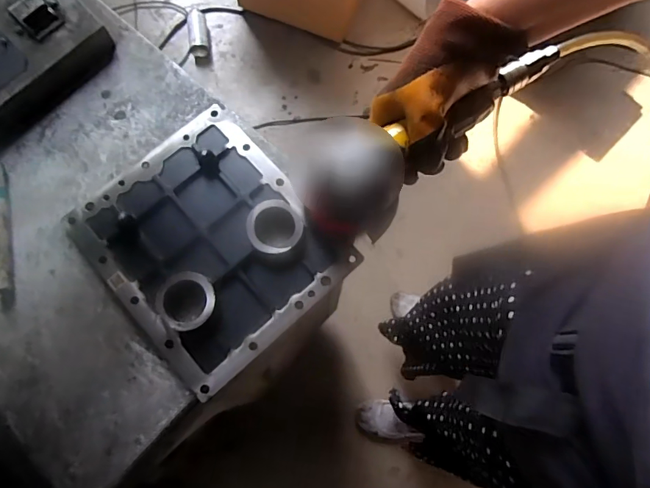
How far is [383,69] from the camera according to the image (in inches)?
56.49

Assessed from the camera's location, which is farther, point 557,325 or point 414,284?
point 414,284

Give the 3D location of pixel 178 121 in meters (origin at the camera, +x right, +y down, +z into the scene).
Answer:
(-0.169, -0.142, 0.519)

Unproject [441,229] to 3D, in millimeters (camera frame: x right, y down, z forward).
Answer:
(326, -42, 1259)

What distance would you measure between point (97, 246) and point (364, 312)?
83.1cm

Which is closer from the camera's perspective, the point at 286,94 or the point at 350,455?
the point at 350,455

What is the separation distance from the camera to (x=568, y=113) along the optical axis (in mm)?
1397

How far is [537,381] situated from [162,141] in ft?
1.44

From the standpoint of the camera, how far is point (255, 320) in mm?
448

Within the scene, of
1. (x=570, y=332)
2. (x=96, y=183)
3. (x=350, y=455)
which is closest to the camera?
(x=570, y=332)

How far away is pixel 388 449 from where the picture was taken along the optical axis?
1143mm

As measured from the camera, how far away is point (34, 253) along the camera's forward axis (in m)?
0.48

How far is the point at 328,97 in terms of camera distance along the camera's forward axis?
141.3cm

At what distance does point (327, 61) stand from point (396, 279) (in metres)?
0.73

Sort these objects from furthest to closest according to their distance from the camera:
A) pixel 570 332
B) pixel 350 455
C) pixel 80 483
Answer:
pixel 350 455 → pixel 80 483 → pixel 570 332

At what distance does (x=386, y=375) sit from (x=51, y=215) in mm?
899

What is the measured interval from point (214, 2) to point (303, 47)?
35.4 cm

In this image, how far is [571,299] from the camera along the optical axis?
313 millimetres

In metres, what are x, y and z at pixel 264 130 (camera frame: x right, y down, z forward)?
(-0.183, -0.341, 1.350)

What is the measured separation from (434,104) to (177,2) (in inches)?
58.69

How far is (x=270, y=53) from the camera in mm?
1432

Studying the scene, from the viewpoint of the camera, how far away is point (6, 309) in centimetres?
46.2

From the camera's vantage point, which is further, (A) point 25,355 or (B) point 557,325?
(A) point 25,355
